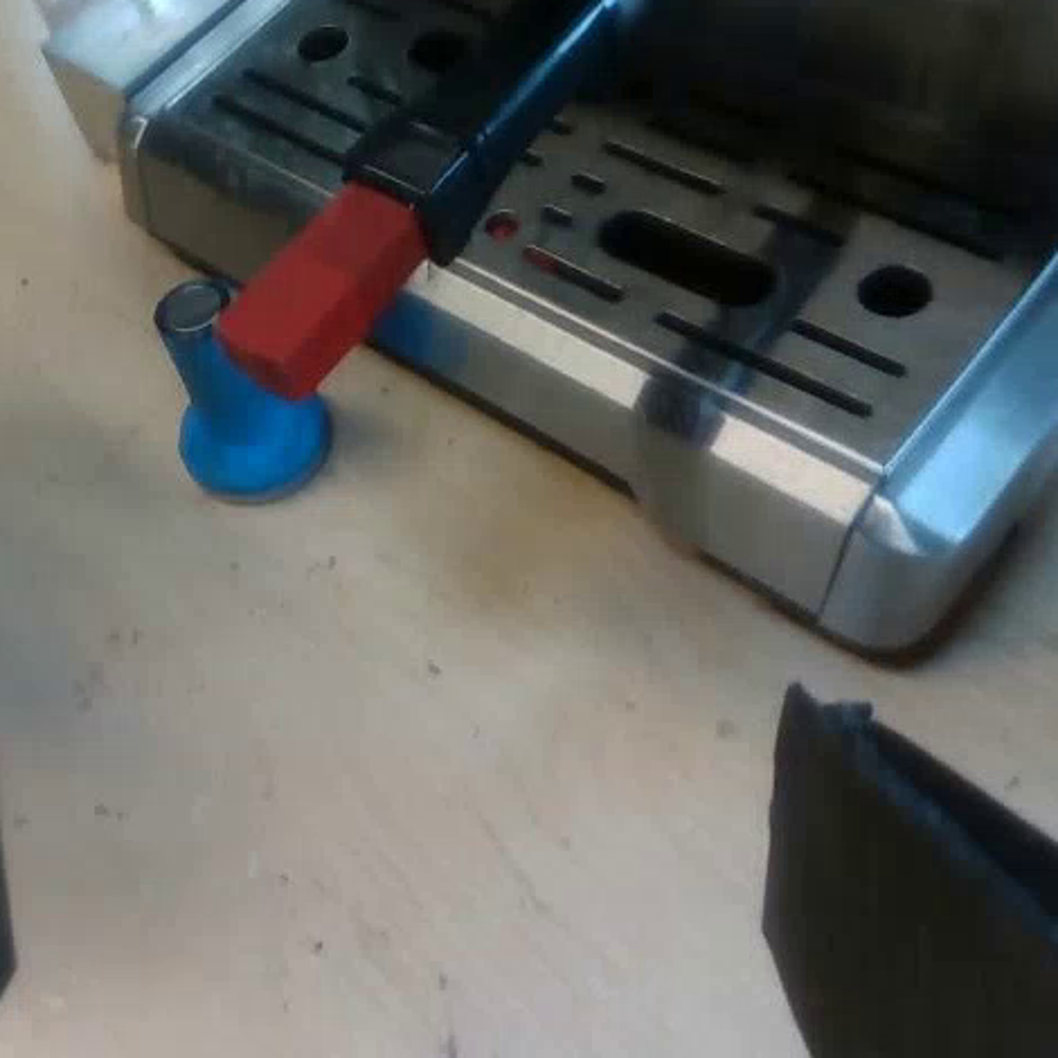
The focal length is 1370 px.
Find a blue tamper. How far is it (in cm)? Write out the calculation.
Pixel: (253, 444)
Edges: (155, 315), (297, 487)
Span in pixels = sqrt((297 - 155)**2 + (487 - 315)**2) = 223 px
Actual span ~ 7.4 cm
Distance = focal length * actual span / span in pixels = 1370 * 7.4 / 223 = 45.5 cm
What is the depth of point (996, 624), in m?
0.376
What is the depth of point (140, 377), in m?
0.498
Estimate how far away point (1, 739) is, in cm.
42.6
